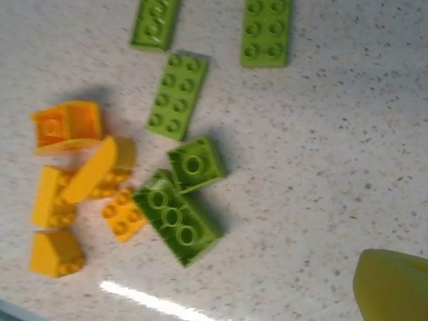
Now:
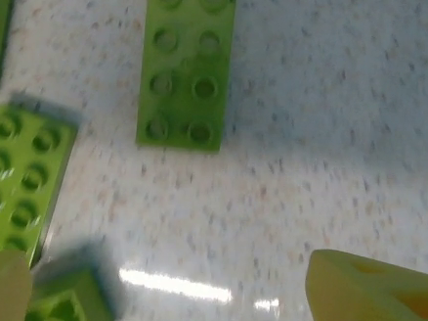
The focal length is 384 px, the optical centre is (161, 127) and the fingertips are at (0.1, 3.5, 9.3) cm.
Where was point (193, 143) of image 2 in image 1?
[270, 57]
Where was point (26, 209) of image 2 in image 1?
[181, 103]
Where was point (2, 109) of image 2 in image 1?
[171, 55]
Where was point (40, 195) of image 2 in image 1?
[188, 94]
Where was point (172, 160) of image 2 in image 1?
[260, 76]
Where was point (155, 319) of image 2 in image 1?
[251, 171]
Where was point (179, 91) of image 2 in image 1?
[261, 32]
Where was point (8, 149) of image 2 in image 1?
[173, 72]
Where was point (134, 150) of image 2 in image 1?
[239, 72]
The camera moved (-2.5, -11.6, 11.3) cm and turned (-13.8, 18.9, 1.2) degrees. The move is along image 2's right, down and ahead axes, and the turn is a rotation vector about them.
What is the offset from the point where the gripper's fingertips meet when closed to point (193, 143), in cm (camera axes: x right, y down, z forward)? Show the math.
Same point in image 1: (270, 57)
Lens distortion: small
Without the rotation = (270, 57) rotated by (13.8, -18.9, -1.2) degrees = (141, -42)
Disparity in y = -42 - 143 = -185 px
Pixels from centre = -42 - 127 = -169 px
Depth = (focal length × move down - pixels from centre × move ahead) / disparity = (384 × (-11.6) - (-169) × 11.3) / (-185) = (-4454.4 - (-1909.7)) / (-185) = -2544.7 / (-185) = 13.8 cm
Right of the camera = (x - centre x) × depth / focal length = (193 - 161) × 13.8 / 384 = 1.2 cm
Down from the camera = (y - centre y) × depth / focal length = (143 - 127) × 13.8 / 384 = 0.6 cm
From the fingertips = (right, down, depth) - fingertips = (1.2, 0.6, 13.8) - (0.1, 3.5, 9.3) = (1.1, -2.9, 4.5) cm
Is that point where the fingertips would close? no
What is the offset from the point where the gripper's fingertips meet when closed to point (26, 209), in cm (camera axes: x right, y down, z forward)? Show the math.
Same point in image 1: (181, 103)
Lens distortion: small
Without the rotation = (181, 103) rotated by (13.8, -18.9, -1.2) degrees = (47, 4)
Disparity in y = 4 - 209 = -205 px
Pixels from centre = 4 - 127 = -123 px
Depth = (focal length × move down - pixels from centre × move ahead) / disparity = (384 × (-11.6) - (-123) × 11.3) / (-205) = (-4454.4 - (-1389.9)) / (-205) = -3064.5 / (-205) = 14.9 cm
Right of the camera = (x - centre x) × depth / focal length = (26 - 161) × 14.9 / 384 = -5.2 cm
Down from the camera = (y - centre y) × depth / focal length = (209 - 127) × 14.9 / 384 = 3.2 cm
From the fingertips = (right, down, depth) - fingertips = (-5.2, 3.2, 14.9) - (0.1, 3.5, 9.3) = (-5.3, -0.3, 5.6) cm
Is that point where the fingertips would close? no
